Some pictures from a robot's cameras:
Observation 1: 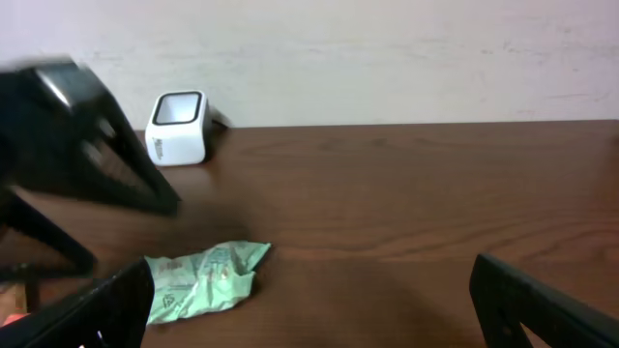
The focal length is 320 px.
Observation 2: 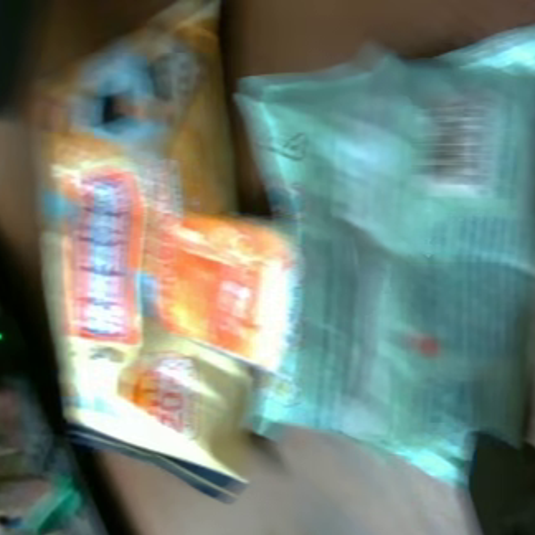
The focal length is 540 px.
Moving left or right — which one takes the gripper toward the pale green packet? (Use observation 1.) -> left
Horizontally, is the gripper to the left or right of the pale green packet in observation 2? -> left
